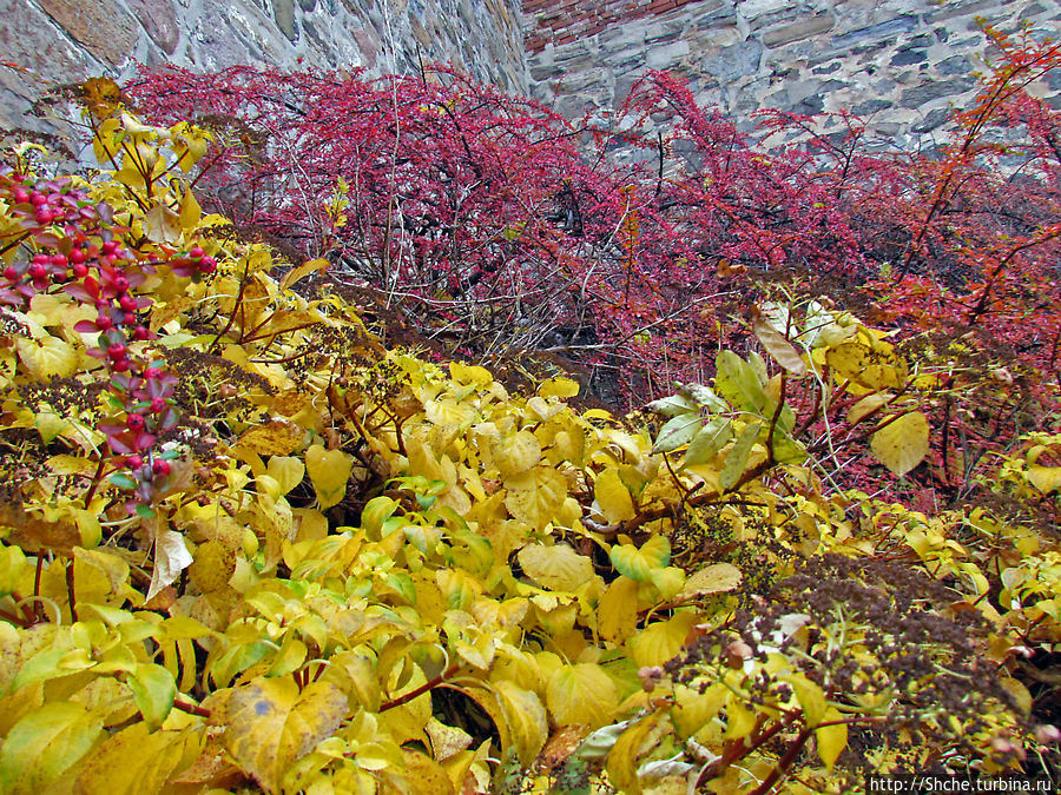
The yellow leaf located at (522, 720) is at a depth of 21.9in.
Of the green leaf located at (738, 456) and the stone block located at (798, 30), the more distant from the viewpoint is the stone block.
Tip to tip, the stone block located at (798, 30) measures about 16.6in.
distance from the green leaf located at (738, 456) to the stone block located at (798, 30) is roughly 165.6in
